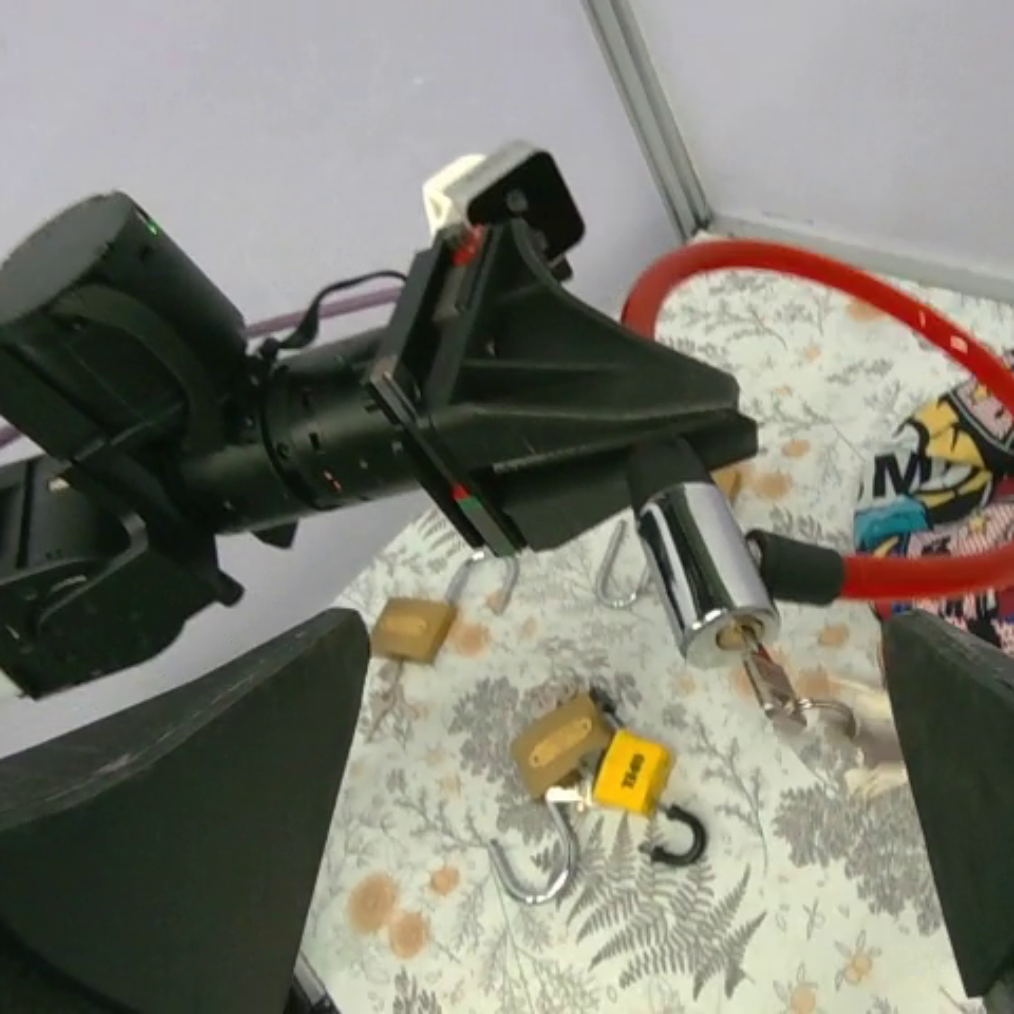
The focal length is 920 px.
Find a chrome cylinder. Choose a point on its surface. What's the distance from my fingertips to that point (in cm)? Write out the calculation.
Where the fingertips would meet: pixel (624, 630), depth ≈ 14.9 cm
Chrome cylinder: pixel (691, 539), depth ≈ 21.9 cm
Forward = object depth - fingertip depth = 21.9 - 14.9 = 7.0 cm
Right of the fingertips ≈ 1.6 cm
Down from the fingertips ≈ -1.3 cm
Total distance = √(forward² + right² + down²) = √(7.0² + 1.6² + (-1.3)²) = 7.3 cm
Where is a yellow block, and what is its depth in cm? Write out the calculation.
Position in the image: (636, 761)
Opposite edges: (620, 808), (647, 739)
Size in pixels = √((647 - 620)² + (808 - 739)²) = 74 px
Real size ≈ 4.5 cm
Depth = focal length · real size / size in pixels = 920 · 4.5 / 74 = 55.9 cm
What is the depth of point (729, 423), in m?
0.248
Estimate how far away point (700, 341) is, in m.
0.839
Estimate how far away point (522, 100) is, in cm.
81.3
